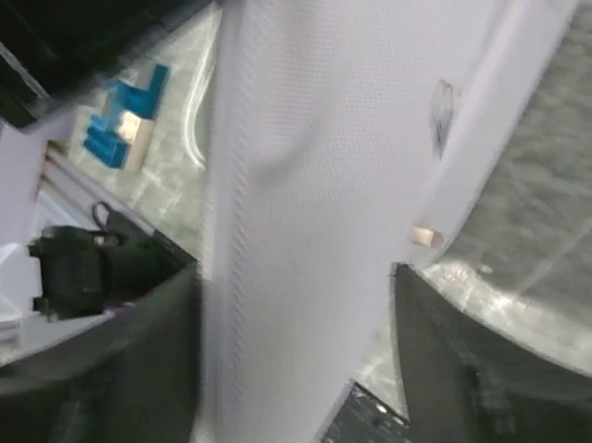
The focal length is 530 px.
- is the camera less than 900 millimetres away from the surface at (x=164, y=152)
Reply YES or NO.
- YES
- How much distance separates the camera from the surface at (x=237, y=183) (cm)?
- 12.2 centimetres
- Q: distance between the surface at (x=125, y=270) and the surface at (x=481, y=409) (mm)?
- 532 millimetres
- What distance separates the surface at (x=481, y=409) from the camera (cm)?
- 6.3 centimetres
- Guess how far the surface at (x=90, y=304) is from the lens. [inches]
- 20.3 inches
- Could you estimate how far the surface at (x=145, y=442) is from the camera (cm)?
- 9.4 centimetres
